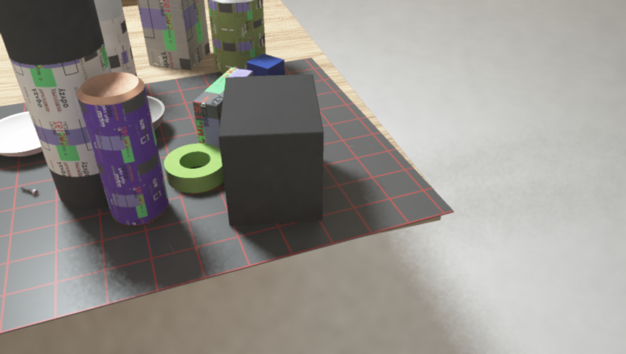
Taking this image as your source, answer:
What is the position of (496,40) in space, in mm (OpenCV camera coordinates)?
(888, -659, 2559)

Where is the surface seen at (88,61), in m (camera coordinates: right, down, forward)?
(-0.186, -0.096, 0.438)

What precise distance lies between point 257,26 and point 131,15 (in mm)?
357

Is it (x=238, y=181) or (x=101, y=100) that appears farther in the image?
(x=238, y=181)

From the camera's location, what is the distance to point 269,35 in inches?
34.43

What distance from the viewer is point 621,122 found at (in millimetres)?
1939

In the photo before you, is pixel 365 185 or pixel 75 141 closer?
pixel 75 141

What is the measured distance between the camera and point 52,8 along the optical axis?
40.3 centimetres

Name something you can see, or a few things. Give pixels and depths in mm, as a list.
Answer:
- box (272, 150): 445 mm

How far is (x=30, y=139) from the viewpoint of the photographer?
1.979 ft

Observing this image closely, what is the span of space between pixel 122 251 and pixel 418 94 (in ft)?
5.893

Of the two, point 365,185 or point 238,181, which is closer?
point 238,181

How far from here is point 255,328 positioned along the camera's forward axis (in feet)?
3.922

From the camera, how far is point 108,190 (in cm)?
46.8

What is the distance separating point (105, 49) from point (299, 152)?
7.57 inches

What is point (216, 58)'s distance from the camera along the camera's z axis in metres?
0.739

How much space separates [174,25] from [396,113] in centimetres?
135.7

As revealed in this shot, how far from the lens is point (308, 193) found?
476 millimetres
